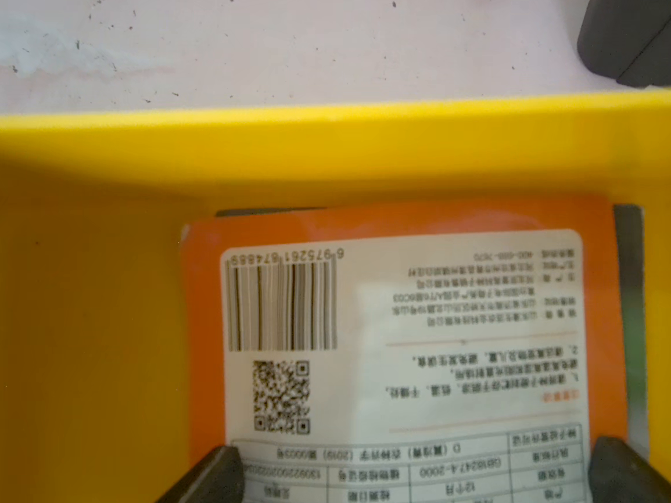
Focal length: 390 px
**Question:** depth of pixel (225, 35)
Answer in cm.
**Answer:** about 29.9 cm

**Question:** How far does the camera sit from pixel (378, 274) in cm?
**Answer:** about 9.5 cm

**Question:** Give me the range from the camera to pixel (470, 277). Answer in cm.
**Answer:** about 9.1 cm

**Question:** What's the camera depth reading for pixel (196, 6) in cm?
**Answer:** about 30.8 cm

